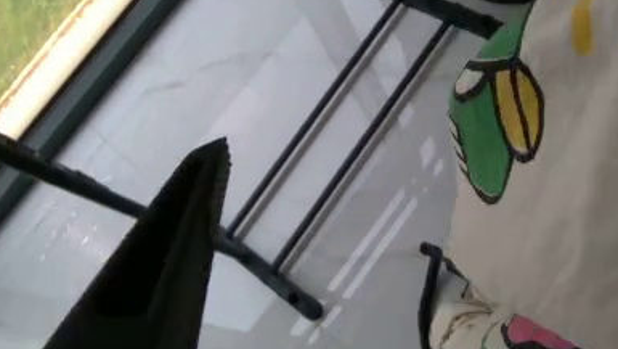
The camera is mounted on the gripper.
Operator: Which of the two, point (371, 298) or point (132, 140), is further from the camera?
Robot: Point (132, 140), I'd say.
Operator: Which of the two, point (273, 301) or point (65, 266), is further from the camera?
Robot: Point (65, 266), I'd say.
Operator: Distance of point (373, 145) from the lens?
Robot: I'd estimate 40.0 inches.
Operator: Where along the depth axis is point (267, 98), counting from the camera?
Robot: Maybe 43.8 inches.
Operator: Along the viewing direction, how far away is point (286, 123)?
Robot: It's about 42.6 inches away.
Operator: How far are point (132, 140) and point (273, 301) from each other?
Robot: Just about 19.6 inches.
